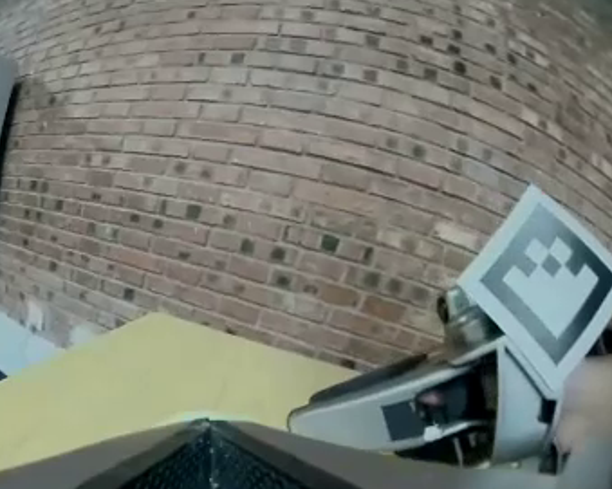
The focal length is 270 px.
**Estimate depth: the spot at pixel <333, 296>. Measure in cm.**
Approximately 74.8 centimeters

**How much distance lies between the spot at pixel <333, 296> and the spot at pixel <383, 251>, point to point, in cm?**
Approximately 17.8 centimeters

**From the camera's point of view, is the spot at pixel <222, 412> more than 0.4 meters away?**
No

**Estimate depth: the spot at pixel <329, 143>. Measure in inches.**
Approximately 29.5 inches

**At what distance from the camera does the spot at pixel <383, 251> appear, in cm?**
Approximately 75.2 centimeters

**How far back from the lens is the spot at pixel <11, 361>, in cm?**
Approximately 69.4 centimeters

